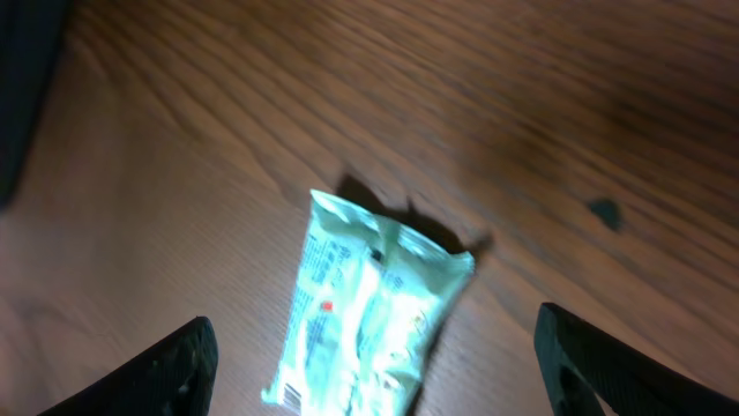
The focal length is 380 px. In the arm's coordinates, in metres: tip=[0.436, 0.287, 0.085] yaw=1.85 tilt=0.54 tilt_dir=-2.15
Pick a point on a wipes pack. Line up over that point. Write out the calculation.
Wipes pack: at (381, 281)
Going straight down, the gripper lands at: (424, 285)
Gap right in the picture ≈ -0.018 m
Gap up in the picture ≈ 0.000 m
Picture right, in the arm's axes = (cos(yaw), sin(yaw)) = (cos(1.85), sin(1.85)) = (-0.276, 0.961)
Picture up, in the arm's axes = (-sin(yaw), cos(yaw)) = (-0.961, -0.276)
Move = gap right · picture right + gap up · picture up = -0.018 · (-0.276, 0.961) + 0.000 · (-0.961, -0.276) = (0.005, -0.017) m
New position = tip + move = (0.436, 0.287) + (0.005, -0.017) = (0.441, 0.270) m
Length of the move = √(0.005² + (-0.017)²) = 0.018 m
Lined up before the move (within 0.02 m)? 0.018 < 0.02, so yes
